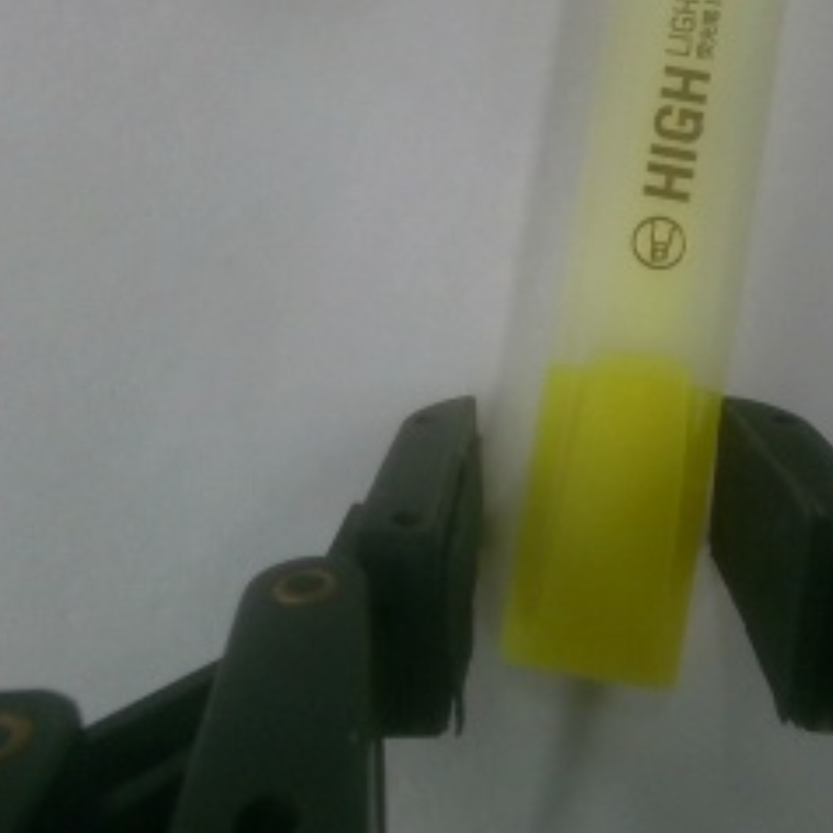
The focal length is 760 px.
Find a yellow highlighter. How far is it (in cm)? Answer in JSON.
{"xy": [631, 404], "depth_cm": 8.9}
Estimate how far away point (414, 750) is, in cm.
10.9
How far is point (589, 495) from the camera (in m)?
0.088
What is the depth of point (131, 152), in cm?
11.6
